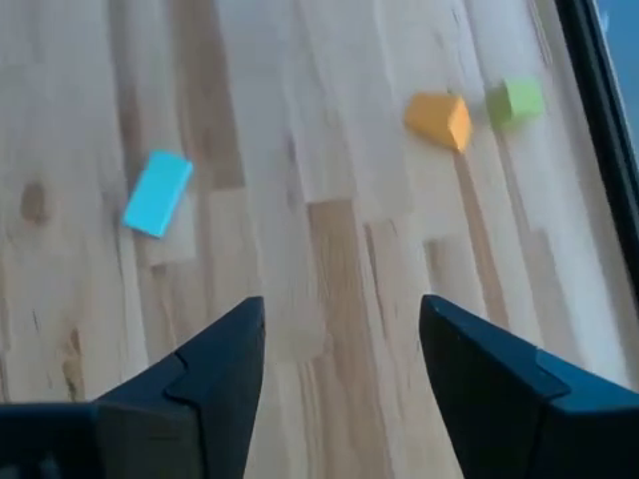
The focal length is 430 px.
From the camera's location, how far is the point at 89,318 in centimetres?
30.1

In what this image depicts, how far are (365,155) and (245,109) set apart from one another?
10.5cm

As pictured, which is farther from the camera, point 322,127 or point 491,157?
point 491,157

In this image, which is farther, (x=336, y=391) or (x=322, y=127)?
(x=322, y=127)

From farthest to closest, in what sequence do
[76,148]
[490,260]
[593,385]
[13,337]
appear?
1. [490,260]
2. [76,148]
3. [13,337]
4. [593,385]

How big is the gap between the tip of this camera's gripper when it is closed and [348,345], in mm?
235

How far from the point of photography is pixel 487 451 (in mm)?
74

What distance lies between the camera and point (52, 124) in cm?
31.5

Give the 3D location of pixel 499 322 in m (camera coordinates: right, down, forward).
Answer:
(0.150, 0.070, 0.363)

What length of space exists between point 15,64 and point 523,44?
435 mm

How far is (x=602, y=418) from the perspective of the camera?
0.05 meters

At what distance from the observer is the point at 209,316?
31.8cm

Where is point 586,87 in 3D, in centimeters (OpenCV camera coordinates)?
(24.8, -14.2, 40.4)

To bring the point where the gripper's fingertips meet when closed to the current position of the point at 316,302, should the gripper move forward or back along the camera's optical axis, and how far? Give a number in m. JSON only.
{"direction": "forward", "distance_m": 0.226}

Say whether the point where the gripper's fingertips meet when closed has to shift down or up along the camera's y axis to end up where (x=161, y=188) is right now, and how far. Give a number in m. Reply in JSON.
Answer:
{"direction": "up", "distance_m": 0.056}

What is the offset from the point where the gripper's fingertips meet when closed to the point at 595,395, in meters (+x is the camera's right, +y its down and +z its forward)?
(0.031, 0.003, -0.050)

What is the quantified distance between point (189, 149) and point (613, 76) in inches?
15.04

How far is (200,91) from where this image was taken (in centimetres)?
34.2

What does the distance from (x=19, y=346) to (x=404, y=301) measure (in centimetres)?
28.4

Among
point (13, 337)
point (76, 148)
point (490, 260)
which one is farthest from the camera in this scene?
point (490, 260)

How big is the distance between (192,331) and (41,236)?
0.13 m

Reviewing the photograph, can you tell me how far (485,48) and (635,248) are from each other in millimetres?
222

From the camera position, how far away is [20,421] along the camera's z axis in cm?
3.4

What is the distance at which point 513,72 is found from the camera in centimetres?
40.1

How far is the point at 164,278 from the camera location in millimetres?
316

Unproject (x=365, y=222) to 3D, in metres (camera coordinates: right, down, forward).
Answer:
(0.037, -0.013, 0.353)
